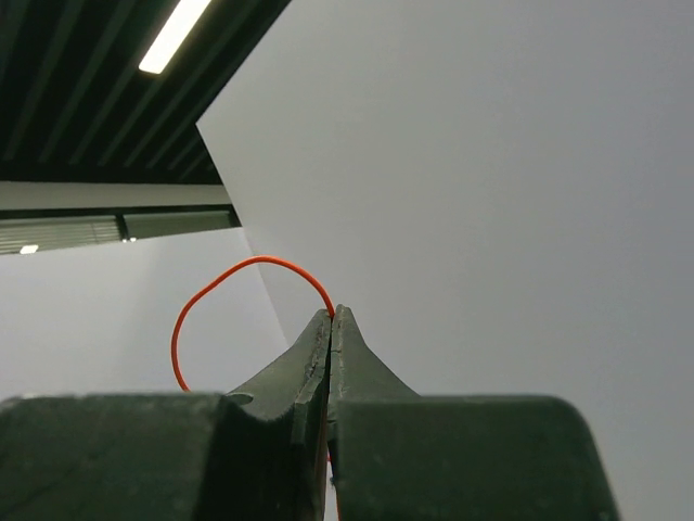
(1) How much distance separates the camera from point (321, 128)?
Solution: 28.8 inches
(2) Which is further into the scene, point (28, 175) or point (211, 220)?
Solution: Point (211, 220)
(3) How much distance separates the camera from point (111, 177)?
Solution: 105.4 inches
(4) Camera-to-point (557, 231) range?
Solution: 21.1 inches
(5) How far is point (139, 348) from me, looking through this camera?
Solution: 28.0 inches
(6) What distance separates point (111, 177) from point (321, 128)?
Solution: 96.3 inches
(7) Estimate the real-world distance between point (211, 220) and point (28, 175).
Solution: 45.0 inches
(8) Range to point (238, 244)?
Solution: 36.6 inches
